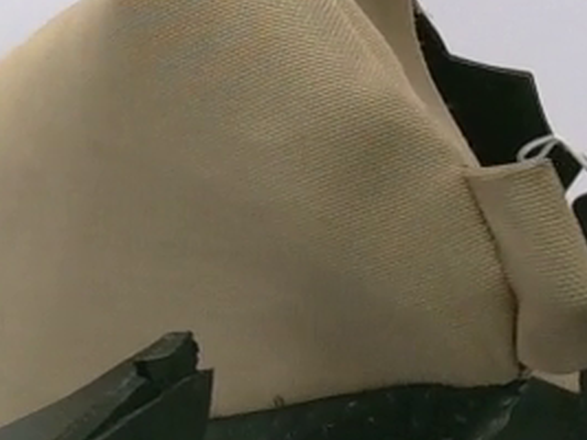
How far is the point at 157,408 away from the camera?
12.0cm

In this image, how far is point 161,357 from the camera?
0.13m

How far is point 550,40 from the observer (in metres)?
0.60

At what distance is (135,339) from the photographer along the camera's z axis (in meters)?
0.23

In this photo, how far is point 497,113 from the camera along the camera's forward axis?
1.133 feet

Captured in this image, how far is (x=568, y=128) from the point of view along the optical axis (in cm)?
61.3
